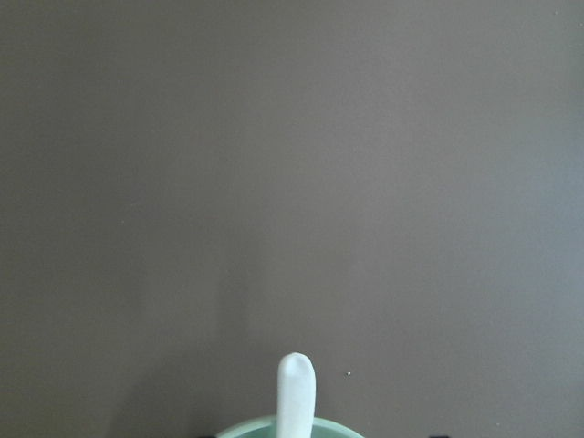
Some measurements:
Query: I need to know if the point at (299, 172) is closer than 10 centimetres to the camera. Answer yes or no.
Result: No.
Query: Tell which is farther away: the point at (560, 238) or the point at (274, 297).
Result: The point at (560, 238).
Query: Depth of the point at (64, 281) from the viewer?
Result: 23.5 centimetres.
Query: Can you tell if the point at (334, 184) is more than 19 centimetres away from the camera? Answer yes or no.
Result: Yes.
